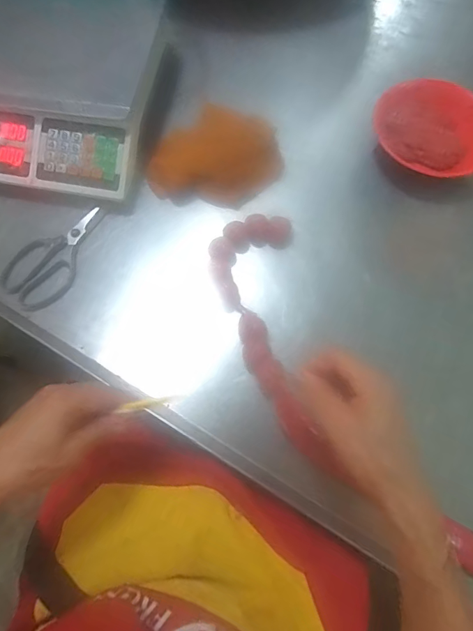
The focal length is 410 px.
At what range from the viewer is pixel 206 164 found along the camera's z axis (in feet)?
1.91

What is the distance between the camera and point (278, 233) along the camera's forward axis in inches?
22.03

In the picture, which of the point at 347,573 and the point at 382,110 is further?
the point at 382,110

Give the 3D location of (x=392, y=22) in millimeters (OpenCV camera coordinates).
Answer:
(278, -524, 702)

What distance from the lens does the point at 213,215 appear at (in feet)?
1.93

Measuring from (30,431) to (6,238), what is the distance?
35.2 centimetres

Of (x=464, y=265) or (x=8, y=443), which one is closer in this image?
(x=8, y=443)

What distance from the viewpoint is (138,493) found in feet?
1.59

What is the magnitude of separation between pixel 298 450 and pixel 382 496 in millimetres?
178

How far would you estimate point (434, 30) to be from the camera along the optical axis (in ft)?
2.28

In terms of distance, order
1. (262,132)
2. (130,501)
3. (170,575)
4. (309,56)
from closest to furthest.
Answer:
(170,575) → (130,501) → (262,132) → (309,56)

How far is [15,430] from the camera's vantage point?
34.7 centimetres

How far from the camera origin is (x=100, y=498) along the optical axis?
487mm

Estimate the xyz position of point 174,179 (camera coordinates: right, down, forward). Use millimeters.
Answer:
(-92, -200, 581)

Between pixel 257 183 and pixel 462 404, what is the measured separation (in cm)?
39.5

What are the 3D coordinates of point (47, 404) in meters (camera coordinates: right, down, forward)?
(-0.165, 0.077, 0.360)

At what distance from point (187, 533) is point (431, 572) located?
239 mm

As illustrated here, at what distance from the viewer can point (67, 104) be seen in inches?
21.07

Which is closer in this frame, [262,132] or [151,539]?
[151,539]

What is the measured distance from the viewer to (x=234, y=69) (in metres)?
0.68

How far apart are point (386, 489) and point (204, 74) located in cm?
65.5

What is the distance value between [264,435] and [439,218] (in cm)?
39.1

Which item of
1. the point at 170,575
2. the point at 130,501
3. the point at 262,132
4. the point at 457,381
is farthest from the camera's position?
the point at 262,132
